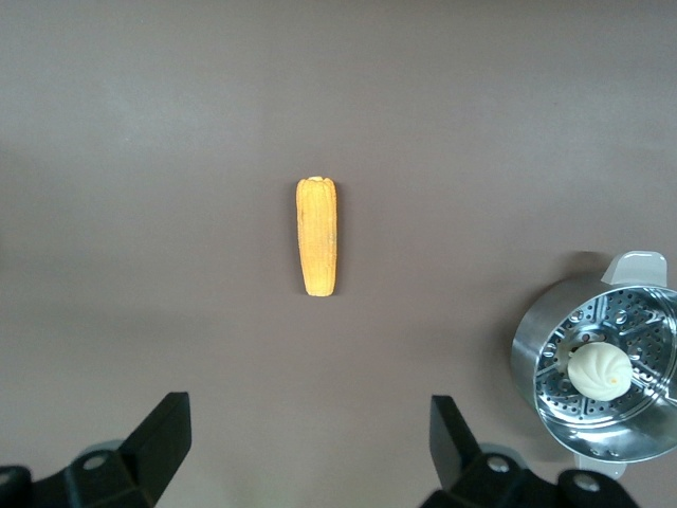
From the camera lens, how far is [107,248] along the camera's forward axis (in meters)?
0.57

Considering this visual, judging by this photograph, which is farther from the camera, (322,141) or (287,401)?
(287,401)

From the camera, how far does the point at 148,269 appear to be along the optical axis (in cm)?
57.5

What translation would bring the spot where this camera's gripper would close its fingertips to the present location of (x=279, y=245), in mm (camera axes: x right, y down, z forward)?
(-73, -74, 400)

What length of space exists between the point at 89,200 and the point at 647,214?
2.479 ft

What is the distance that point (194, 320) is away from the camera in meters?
0.59

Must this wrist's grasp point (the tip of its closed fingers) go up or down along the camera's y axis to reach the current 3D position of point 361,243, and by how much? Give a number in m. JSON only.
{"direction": "up", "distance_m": 0.076}

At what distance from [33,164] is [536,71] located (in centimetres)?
67.2

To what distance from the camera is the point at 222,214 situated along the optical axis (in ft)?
1.82

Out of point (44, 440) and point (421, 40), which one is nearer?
point (421, 40)

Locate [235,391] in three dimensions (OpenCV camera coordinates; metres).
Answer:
(-0.158, 0.202, 0.610)

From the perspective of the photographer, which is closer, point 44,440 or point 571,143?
point 571,143

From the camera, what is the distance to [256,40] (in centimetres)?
51.0

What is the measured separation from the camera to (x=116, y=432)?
62.9cm

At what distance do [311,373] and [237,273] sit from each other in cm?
18.1

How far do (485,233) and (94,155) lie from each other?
535 mm

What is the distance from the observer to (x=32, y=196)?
55.7 centimetres

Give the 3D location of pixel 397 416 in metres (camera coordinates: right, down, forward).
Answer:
(0.084, 0.241, 0.612)

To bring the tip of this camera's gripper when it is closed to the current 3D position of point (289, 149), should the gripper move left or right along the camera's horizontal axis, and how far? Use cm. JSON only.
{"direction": "left", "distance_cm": 5.7}

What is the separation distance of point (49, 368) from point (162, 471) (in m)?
0.63

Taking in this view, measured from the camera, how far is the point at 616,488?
9.5 centimetres

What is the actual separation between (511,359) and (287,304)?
328mm

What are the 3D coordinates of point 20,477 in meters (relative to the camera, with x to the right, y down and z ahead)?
(-0.075, 0.052, 0.096)

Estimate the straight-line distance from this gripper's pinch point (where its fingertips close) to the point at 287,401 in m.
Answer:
0.48

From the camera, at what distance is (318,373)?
601 mm
